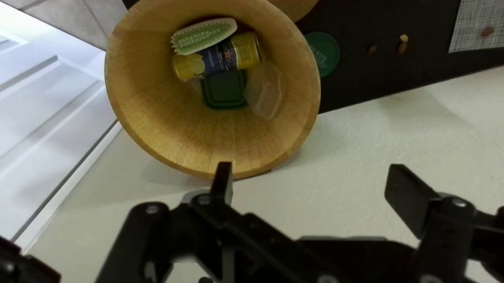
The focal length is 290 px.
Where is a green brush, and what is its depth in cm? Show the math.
Pixel: (202, 35)
Opposite edges: (172, 46), (236, 24)
Size in pixels = √((236 − 172)² + (46 − 24)²) = 68 px
Real size ≈ 10.7 cm
Depth = focal length × real size / size in pixels = 290 × 10.7 / 68 = 45.6 cm
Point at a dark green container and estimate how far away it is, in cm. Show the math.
Pixel: (224, 90)
Opposite edges: (202, 93), (245, 88)
Size in pixels = √((245 − 202)² + (93 − 88)²) = 43 px
Real size ≈ 8.6 cm
Depth = focal length × real size / size in pixels = 290 × 8.6 / 43 = 58.0 cm
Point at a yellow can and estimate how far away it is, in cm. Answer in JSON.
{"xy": [217, 56], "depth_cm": 46.8}
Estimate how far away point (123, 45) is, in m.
0.39
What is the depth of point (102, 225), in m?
0.53
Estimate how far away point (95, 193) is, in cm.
62.3
